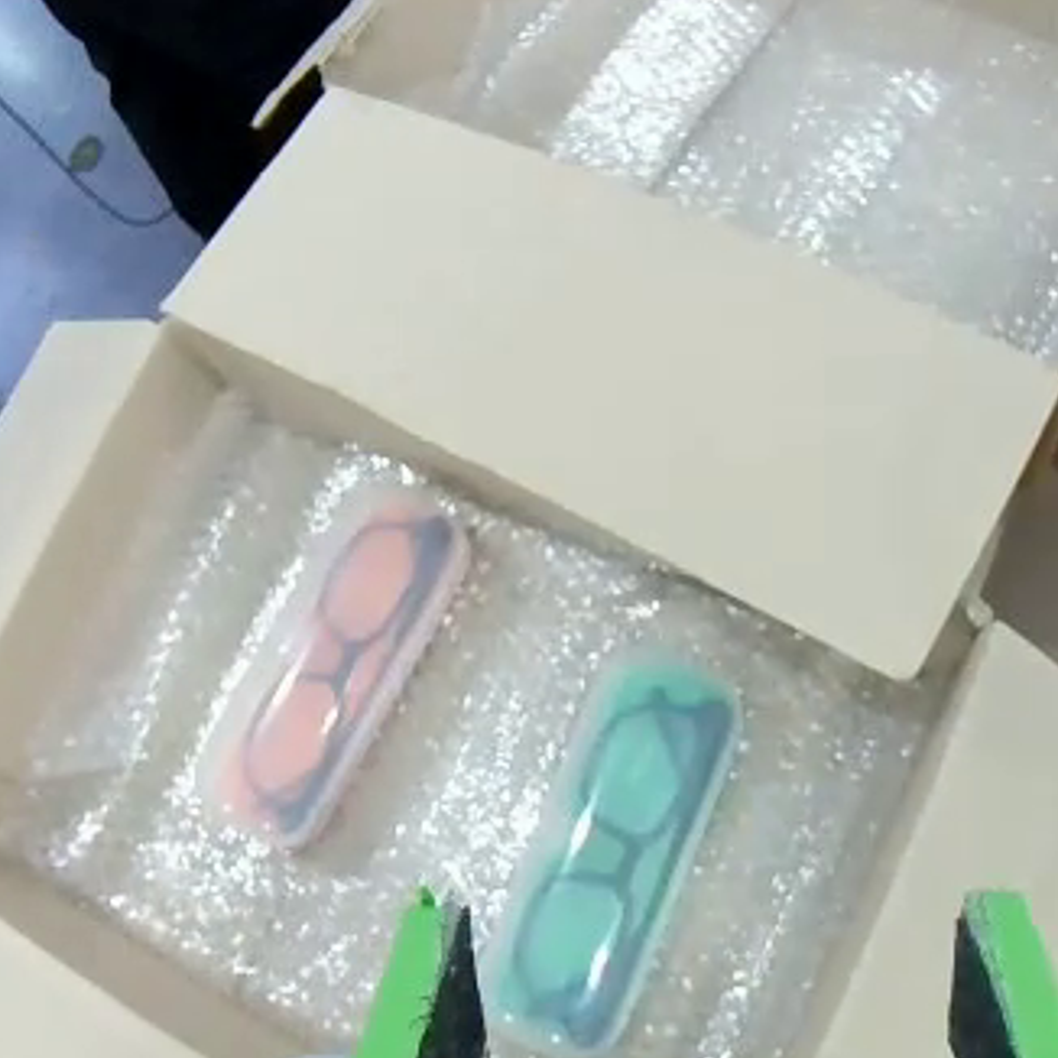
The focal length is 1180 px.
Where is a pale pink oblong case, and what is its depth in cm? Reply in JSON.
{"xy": [342, 670], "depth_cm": 50.6}
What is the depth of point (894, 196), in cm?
52.9
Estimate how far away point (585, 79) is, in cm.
56.7
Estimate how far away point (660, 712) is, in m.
0.47
